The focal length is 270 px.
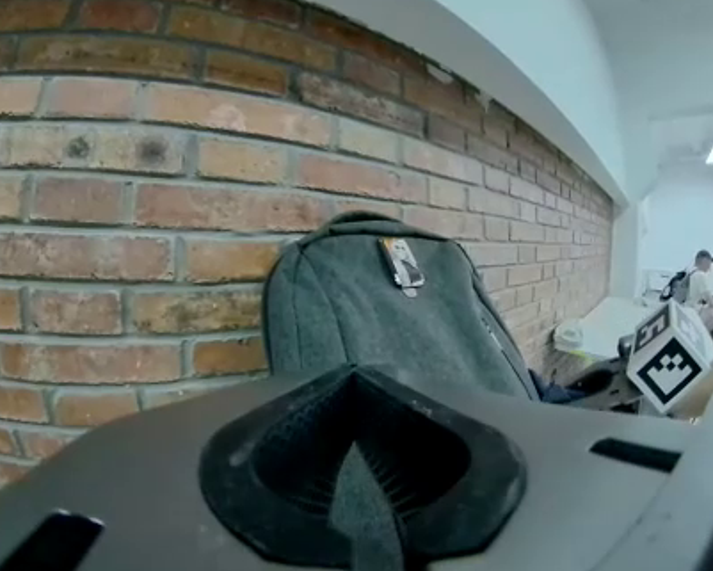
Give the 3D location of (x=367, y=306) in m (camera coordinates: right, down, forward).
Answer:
(0.010, 0.021, 0.263)

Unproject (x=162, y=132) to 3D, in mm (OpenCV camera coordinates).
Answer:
(-212, -159, 219)

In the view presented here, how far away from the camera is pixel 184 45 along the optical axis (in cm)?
20.0

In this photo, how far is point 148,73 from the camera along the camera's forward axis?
19.1 cm

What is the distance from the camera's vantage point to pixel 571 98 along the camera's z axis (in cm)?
44.8

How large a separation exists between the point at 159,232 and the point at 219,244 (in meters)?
0.068

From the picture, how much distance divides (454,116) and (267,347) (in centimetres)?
51.9

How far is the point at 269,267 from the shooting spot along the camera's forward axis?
315 mm

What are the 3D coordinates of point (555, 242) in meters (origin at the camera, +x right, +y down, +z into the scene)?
(0.677, -0.122, 0.788)

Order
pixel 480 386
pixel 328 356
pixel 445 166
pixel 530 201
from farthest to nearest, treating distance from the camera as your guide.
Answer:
pixel 530 201 > pixel 445 166 > pixel 480 386 > pixel 328 356

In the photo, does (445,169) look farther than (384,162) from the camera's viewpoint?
Yes

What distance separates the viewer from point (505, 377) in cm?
25.1

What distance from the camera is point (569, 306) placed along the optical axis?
969 mm

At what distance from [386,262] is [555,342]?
2.883 ft

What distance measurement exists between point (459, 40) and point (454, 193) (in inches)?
10.50

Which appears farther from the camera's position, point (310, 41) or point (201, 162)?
point (310, 41)

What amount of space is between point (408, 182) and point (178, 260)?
34.8 cm

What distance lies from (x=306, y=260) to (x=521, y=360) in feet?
0.871

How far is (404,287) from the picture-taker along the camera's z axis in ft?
0.984

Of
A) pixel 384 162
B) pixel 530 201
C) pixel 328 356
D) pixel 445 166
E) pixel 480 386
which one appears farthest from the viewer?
pixel 530 201

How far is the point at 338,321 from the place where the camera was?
235 mm

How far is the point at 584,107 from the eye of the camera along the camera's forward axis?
50.0cm
